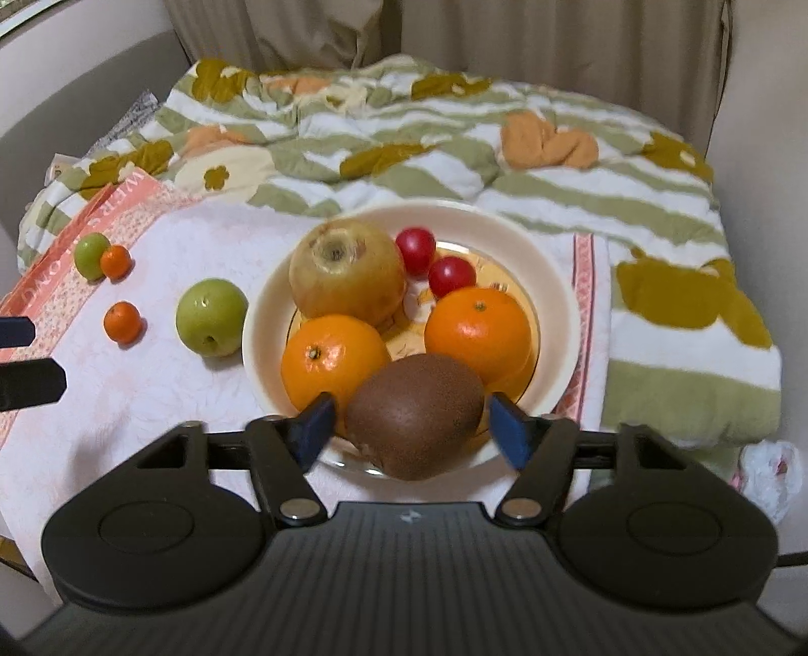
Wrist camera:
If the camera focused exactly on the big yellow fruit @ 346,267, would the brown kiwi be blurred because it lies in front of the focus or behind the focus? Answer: in front of the focus
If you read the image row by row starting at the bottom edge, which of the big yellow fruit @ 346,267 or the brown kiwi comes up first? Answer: the brown kiwi
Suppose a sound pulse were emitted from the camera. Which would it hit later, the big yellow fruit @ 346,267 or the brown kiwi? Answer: the big yellow fruit
